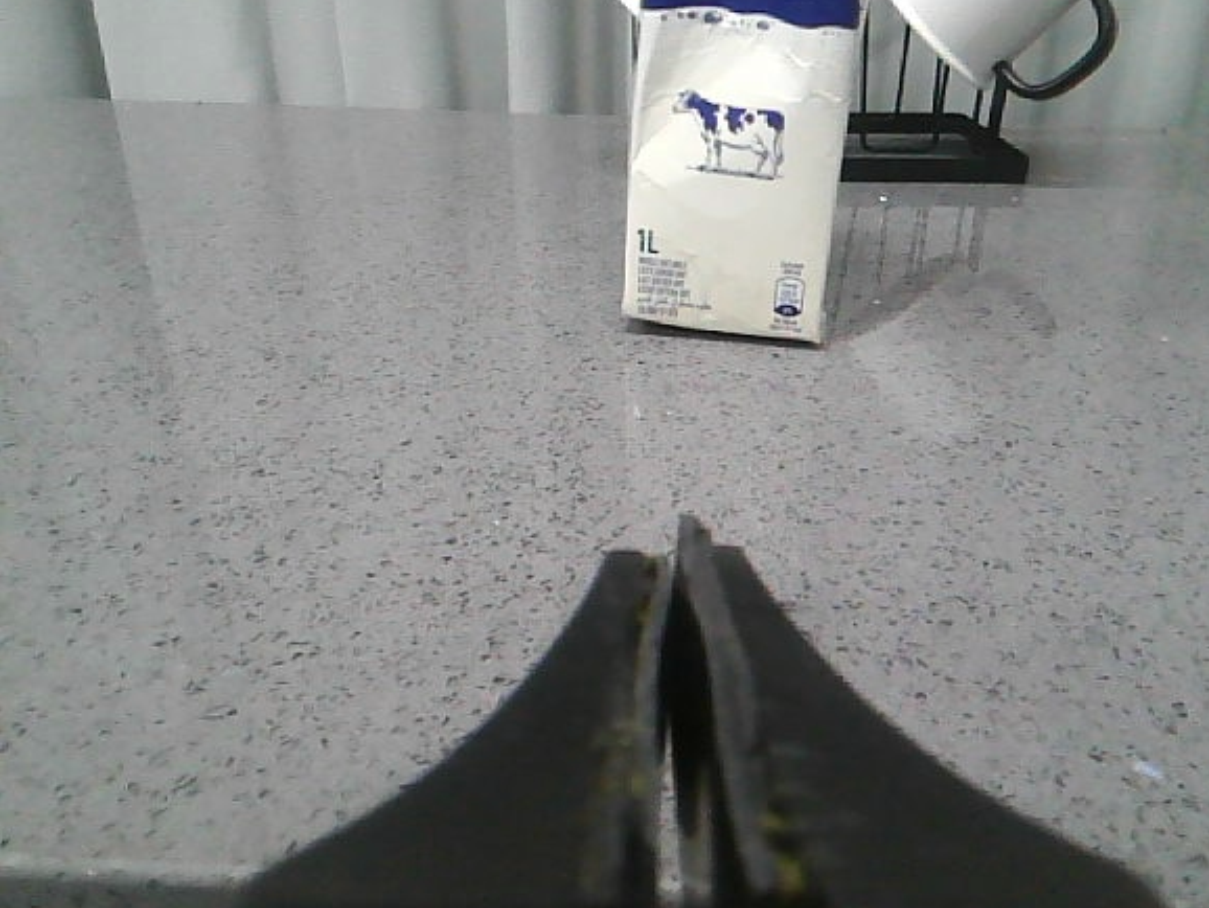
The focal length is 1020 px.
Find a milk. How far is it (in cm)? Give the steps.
Pixel: (747, 7)
Endpoints: (632, 110), (844, 132)
Size in pixels = √((844 - 632)² + (132 - 110)²) = 213 px
True size ≈ 7.2 cm
Distance = focal length × true size / size in pixels = 1020 × 7.2 / 213 = 34.5 cm
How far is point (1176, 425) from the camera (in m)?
0.323
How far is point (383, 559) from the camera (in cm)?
25.2
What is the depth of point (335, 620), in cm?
23.1
